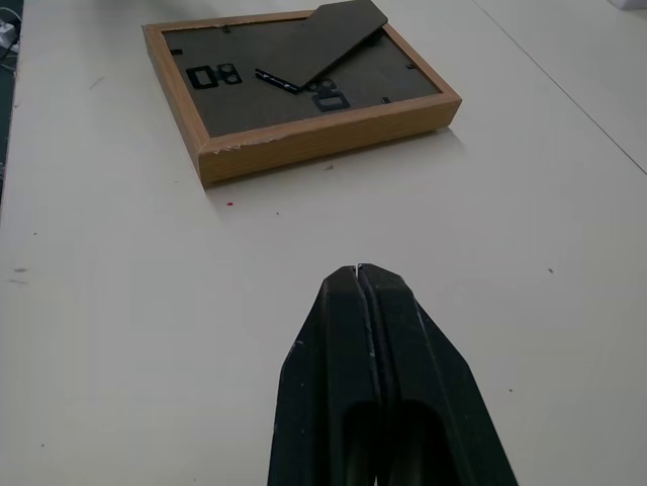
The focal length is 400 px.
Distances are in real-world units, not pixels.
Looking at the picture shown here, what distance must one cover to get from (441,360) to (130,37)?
29.7 centimetres

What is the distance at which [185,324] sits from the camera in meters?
0.161

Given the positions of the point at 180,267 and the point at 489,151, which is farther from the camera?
the point at 489,151

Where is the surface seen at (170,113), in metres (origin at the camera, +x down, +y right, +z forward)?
(-0.076, -0.088, 0.231)

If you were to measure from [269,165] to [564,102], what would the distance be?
0.801 feet

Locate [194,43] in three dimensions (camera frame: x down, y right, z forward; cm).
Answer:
(-12.2, -7.7, 24.0)

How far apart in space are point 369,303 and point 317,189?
0.147 m

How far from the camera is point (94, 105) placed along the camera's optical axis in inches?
8.81

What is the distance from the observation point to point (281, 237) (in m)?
0.194

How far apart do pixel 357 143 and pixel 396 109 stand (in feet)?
0.097

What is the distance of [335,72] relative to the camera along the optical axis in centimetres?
24.3

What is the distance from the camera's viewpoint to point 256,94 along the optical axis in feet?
0.722

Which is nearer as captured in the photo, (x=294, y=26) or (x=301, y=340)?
(x=301, y=340)

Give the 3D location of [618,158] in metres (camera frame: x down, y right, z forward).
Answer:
(-0.059, 0.208, 0.275)

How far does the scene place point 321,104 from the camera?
22.4cm

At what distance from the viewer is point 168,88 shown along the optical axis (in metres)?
0.217

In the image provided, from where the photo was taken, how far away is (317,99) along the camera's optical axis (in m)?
0.226

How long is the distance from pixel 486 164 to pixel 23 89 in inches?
10.96

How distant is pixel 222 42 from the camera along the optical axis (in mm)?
245

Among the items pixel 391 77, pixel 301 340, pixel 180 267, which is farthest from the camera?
pixel 391 77

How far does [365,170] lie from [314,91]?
5.4 cm

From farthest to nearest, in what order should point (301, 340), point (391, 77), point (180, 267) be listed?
point (391, 77), point (180, 267), point (301, 340)
